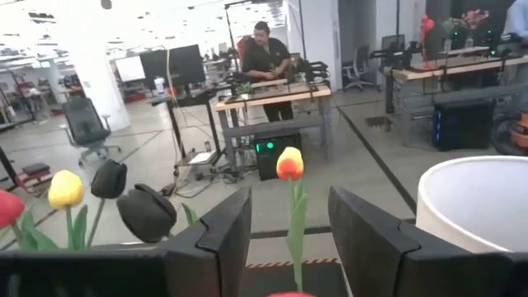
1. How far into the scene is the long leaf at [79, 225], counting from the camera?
Depth: 12.3 inches.
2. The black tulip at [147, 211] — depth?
It's about 7.7 inches away.
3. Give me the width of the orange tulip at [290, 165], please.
Maybe 1.2 inches.
